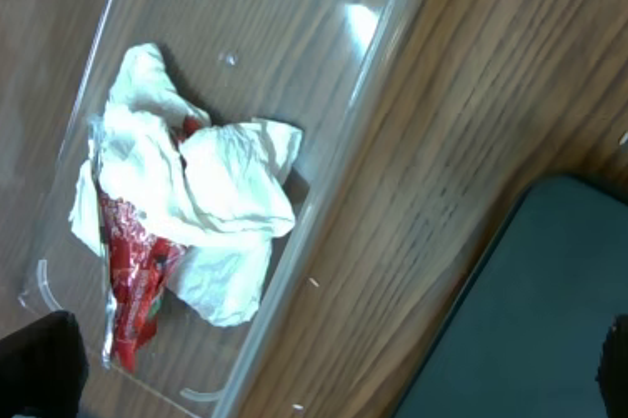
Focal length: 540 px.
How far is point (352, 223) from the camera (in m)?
0.28
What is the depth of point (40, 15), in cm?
28.2
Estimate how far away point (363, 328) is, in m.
0.29
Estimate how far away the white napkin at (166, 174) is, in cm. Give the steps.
Real size ≈ 9.8 cm
Edge pixels: (104, 138), (273, 237)
Size in the image = √((273 − 104)² + (237 − 138)²) = 196 px
Depth = focal length × real size / size in the image = 540 × 9.8 / 196 = 27.0 cm
